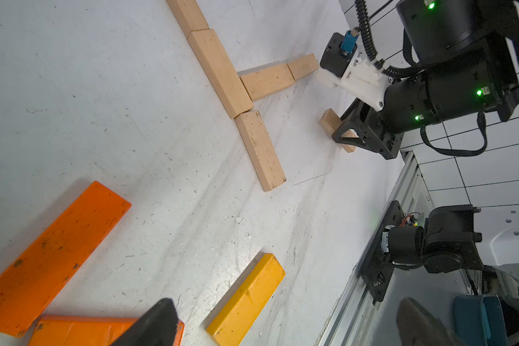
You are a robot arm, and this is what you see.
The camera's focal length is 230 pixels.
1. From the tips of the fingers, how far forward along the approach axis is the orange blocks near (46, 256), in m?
around 0.04 m
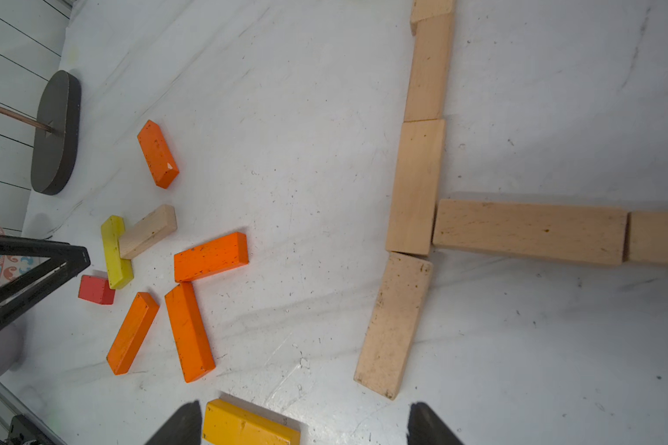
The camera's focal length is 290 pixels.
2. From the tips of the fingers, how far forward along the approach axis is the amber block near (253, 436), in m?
around 0.09 m
